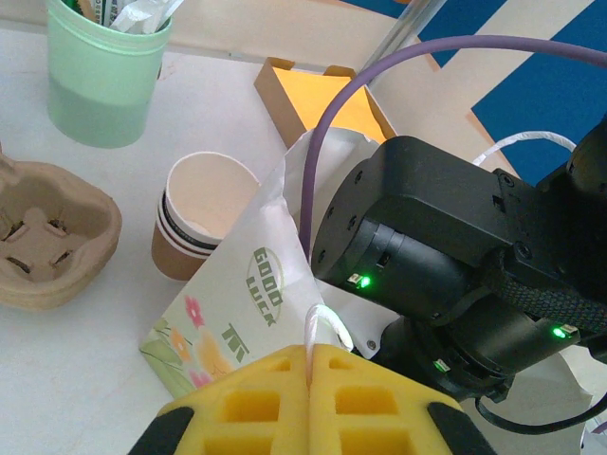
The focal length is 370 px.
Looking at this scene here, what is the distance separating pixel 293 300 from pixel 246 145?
449 millimetres

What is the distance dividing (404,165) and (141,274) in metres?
0.33

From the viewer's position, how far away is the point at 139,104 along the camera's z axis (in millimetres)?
412

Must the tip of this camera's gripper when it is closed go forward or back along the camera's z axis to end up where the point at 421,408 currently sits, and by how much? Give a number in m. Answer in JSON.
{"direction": "back", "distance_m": 0.031}

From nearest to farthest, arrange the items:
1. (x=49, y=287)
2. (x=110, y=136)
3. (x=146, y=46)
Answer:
1. (x=49, y=287)
2. (x=146, y=46)
3. (x=110, y=136)

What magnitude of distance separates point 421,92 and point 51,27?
70.2cm

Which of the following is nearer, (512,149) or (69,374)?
(69,374)

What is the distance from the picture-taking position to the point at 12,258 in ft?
0.98

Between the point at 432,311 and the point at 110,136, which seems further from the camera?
the point at 110,136

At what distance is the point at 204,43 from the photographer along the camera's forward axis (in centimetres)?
64.2

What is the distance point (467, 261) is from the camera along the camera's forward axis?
14.4 centimetres

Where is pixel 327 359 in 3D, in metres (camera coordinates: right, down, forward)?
(0.005, 0.029, 0.082)

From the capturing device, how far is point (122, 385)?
32.6cm

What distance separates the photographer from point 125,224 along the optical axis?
15.82 inches

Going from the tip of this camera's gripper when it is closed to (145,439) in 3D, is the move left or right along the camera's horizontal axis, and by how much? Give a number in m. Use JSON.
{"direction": "left", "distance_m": 0.025}

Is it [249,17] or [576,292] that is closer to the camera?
[576,292]

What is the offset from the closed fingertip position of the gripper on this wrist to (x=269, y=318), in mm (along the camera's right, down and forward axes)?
(-16, 2, 58)

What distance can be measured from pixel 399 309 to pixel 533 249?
0.06 m

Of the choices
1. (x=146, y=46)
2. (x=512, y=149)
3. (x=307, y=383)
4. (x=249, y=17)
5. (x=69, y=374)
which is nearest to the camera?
(x=307, y=383)

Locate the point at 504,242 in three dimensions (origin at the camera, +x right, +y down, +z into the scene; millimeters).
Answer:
(73, 6, 135)

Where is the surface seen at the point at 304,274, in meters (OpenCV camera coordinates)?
(0.000, 0.018, 0.144)

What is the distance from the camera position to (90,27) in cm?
31.6

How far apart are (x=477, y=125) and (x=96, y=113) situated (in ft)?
2.21

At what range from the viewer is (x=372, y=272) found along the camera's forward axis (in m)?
0.15

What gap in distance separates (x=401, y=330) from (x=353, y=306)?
0.04 m

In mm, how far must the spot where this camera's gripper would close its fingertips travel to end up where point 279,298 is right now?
52

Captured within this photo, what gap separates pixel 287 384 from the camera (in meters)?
0.07
